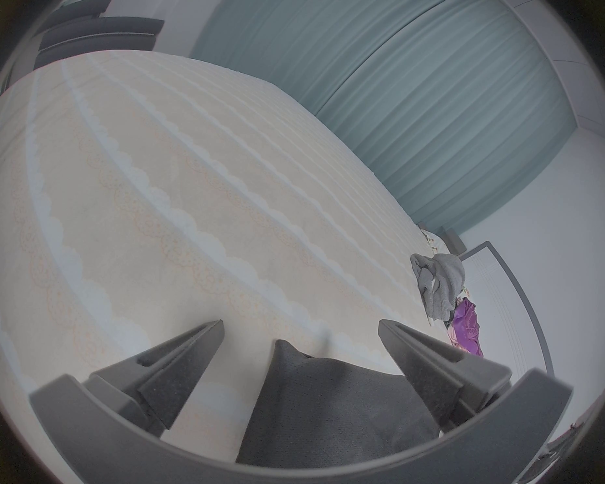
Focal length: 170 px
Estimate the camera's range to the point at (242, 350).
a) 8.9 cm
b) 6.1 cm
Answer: a
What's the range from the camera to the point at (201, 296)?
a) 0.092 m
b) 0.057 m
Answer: a
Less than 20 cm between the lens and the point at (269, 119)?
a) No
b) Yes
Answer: a
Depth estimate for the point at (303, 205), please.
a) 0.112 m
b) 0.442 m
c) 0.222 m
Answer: c
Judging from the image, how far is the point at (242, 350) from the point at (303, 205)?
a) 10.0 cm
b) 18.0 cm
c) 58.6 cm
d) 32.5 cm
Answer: b
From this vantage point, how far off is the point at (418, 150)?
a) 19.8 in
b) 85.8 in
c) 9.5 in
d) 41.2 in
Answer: d
